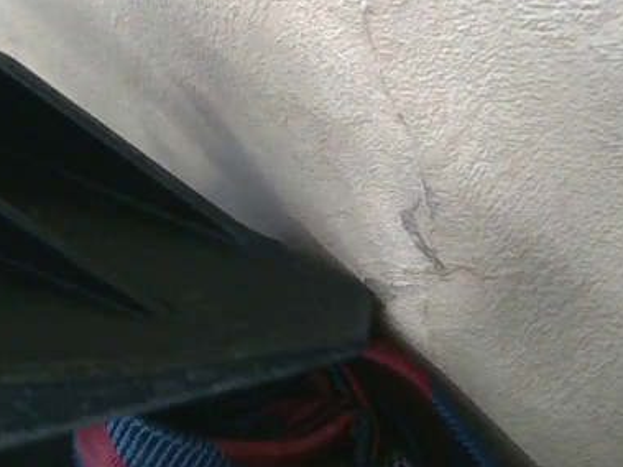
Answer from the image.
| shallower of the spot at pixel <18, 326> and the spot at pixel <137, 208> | The spot at pixel <18, 326>. |
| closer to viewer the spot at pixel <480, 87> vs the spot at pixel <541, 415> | The spot at pixel <480, 87>. |
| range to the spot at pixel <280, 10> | 109 mm. |
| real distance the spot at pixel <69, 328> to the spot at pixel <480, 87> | 67 mm. |
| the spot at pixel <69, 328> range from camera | 107 mm. |
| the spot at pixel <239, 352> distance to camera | 111 mm. |
